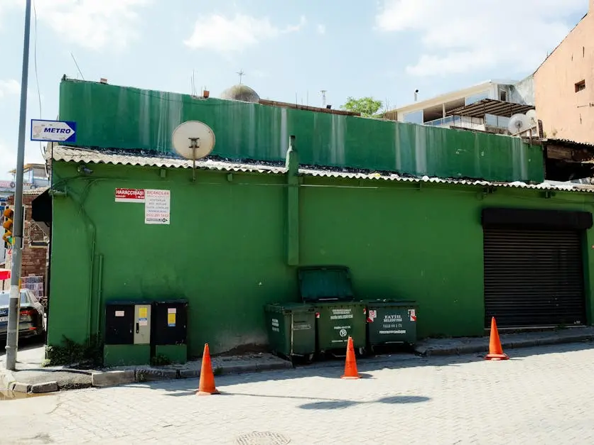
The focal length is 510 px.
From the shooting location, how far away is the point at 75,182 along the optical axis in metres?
9.98

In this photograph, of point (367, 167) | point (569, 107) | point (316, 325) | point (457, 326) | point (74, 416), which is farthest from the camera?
point (569, 107)

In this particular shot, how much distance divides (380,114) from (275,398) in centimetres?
3156

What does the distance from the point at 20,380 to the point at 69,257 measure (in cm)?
240

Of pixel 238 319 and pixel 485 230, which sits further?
pixel 485 230

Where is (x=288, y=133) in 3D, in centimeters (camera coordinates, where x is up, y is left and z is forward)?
(263, 26, 1508)

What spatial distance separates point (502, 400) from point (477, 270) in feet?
22.1

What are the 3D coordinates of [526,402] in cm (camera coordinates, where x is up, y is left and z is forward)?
(-235, -301, 673)

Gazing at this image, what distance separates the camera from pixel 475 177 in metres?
17.1

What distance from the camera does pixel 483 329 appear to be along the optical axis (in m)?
13.1

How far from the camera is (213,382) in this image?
7.85 metres

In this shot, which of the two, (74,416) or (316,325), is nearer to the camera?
(74,416)

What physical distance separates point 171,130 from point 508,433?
37.5 feet

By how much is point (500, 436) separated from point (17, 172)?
9.17m

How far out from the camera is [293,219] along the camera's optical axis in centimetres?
1131

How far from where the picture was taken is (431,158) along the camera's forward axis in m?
16.6

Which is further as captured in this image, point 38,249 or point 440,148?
point 38,249

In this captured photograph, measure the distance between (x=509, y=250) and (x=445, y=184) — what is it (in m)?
2.76

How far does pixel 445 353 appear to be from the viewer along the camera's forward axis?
37.0 ft

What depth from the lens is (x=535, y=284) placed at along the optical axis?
45.7ft

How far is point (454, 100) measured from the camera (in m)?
44.0

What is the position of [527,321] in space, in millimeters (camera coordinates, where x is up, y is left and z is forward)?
(-2623, -6124, 13661)

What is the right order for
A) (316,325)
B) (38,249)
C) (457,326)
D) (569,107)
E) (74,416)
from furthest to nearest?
(569,107) → (38,249) → (457,326) → (316,325) → (74,416)
